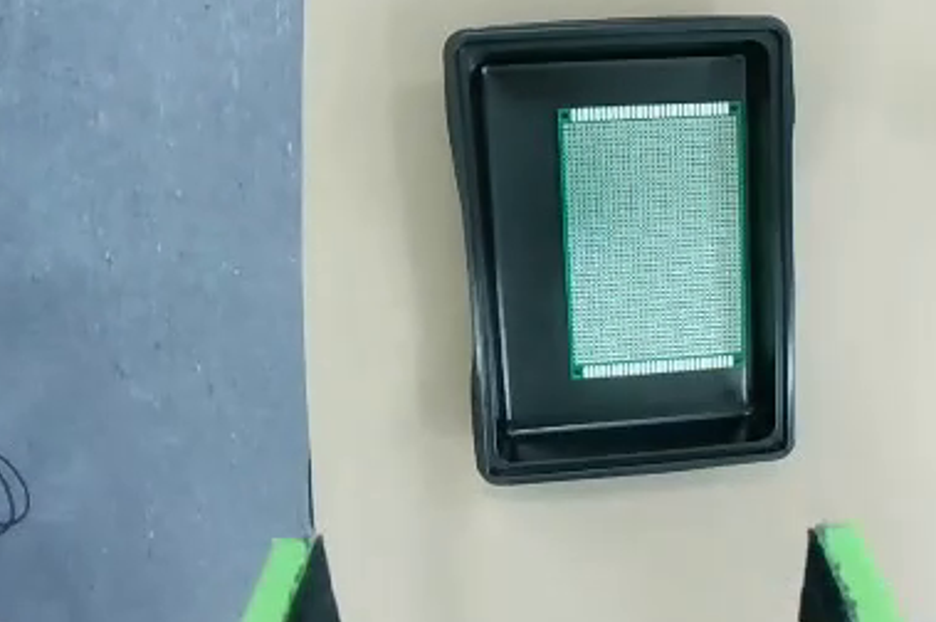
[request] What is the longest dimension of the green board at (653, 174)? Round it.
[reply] approximately 12 cm
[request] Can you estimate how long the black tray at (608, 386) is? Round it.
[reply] approximately 19 cm
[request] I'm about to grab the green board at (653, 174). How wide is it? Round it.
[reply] approximately 8 cm
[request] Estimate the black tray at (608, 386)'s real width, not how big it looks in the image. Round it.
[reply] approximately 13 cm
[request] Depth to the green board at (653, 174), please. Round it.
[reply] approximately 38 cm
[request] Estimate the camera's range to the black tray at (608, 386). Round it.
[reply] approximately 40 cm
